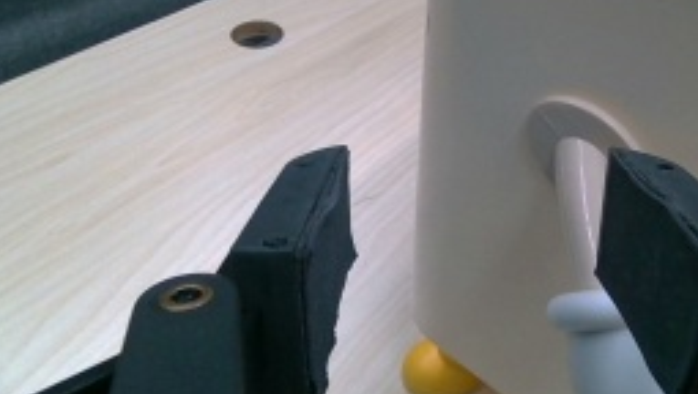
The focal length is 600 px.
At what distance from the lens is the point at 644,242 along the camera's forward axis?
0.269ft

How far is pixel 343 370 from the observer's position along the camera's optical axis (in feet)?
1.135

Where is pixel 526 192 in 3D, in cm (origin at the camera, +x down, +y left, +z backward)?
(-0.1, -5.2, -16.7)

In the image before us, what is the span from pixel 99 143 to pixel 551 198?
0.398 metres

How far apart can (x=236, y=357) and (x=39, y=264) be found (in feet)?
1.249

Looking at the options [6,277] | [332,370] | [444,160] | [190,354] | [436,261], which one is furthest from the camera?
[6,277]

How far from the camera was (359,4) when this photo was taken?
24.71 inches

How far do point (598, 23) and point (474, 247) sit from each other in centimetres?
9.8

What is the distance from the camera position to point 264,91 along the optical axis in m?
0.521

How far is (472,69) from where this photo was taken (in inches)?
6.12

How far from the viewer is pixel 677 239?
0.242 ft

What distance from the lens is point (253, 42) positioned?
0.572 meters

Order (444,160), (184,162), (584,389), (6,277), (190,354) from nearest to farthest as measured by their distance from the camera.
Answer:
(190,354)
(584,389)
(444,160)
(6,277)
(184,162)

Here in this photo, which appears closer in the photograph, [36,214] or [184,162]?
[36,214]

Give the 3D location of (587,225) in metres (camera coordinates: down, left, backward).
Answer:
(0.006, -0.048, -0.115)

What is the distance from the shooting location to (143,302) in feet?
0.241

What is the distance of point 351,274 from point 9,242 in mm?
219

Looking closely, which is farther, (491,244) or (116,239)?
(116,239)

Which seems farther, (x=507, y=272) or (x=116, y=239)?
(x=116, y=239)

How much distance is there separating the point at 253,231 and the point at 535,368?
0.570 ft

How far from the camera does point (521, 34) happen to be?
0.453ft

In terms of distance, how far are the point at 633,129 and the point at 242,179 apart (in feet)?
1.165

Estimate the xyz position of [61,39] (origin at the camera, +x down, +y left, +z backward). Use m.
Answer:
(-0.421, 0.756, -1.664)
